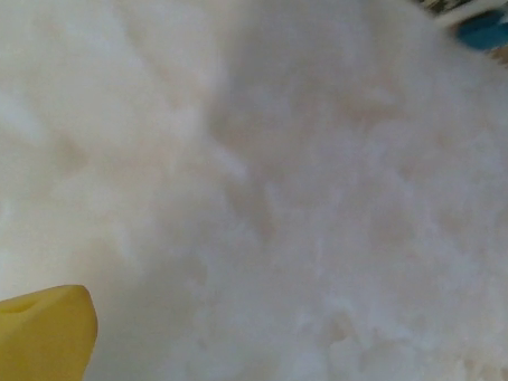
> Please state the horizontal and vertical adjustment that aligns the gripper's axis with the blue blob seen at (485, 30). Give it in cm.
8.9 to the right, 2.8 up
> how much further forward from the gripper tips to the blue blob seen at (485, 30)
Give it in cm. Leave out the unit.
16.3
